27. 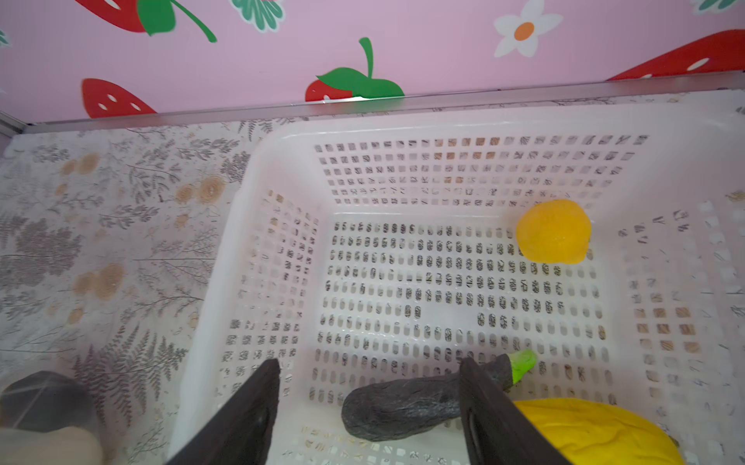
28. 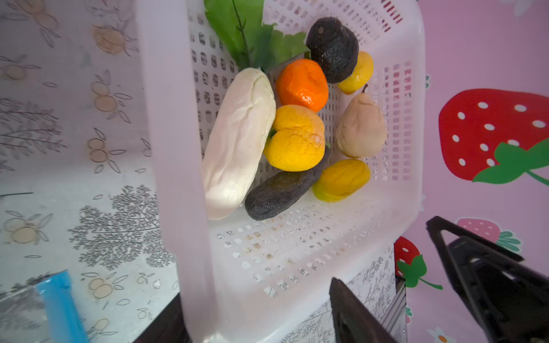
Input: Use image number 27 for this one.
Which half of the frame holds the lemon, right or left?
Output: Right.
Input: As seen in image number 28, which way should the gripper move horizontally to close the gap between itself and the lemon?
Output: Right.
